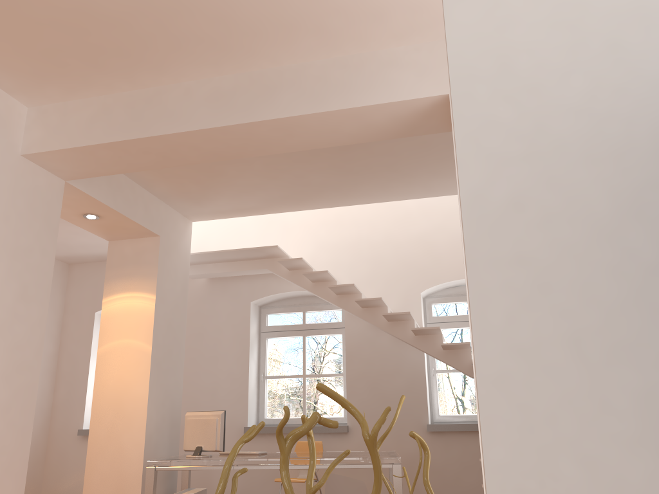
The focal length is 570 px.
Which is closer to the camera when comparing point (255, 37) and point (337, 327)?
point (255, 37)

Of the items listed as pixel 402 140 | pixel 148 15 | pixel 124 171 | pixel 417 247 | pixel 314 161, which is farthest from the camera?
pixel 417 247

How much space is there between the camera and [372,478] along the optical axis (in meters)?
6.75

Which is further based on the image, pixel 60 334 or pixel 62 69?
pixel 60 334

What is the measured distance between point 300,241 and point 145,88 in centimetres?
395

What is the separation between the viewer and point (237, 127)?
392cm

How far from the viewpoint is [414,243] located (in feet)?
24.4

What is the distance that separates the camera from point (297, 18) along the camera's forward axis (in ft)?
11.4

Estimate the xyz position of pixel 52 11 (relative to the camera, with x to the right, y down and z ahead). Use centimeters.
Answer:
(-164, -139, 337)

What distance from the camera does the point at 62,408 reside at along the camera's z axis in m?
7.99

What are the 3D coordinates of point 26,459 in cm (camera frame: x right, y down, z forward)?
(-216, 152, 408)

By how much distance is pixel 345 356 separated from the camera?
7575 mm

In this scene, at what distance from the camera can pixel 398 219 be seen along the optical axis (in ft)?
24.9

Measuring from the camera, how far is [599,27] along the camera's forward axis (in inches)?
32.3

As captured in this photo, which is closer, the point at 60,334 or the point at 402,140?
the point at 402,140

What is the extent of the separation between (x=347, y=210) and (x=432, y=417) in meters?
2.92

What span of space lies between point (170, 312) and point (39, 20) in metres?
3.47

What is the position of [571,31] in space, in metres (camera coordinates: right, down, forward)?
(0.35, -0.31, 0.83)

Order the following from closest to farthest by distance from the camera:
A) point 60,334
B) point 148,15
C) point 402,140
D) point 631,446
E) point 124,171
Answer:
1. point 631,446
2. point 148,15
3. point 124,171
4. point 402,140
5. point 60,334

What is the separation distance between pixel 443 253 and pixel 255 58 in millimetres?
4212

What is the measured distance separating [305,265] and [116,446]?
278cm

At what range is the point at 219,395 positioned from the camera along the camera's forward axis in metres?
7.49

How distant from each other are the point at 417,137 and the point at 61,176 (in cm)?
299
